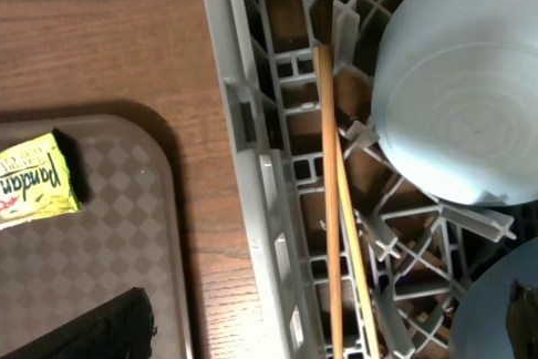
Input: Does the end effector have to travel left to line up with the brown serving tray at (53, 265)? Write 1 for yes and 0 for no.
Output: 1
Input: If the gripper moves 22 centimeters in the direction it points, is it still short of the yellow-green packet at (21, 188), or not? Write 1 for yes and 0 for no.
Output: 0
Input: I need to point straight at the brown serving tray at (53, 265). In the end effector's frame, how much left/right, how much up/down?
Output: 19.6 centimeters left, 8.8 centimeters down
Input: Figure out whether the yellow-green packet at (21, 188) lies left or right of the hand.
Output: left
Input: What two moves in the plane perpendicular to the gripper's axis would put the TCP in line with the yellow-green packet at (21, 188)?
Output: 20.9 centimeters left, 3.3 centimeters down
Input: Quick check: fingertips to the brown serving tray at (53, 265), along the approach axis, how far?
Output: ~13.8 centimeters
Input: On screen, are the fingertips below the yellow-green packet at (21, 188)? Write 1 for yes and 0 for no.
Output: 1
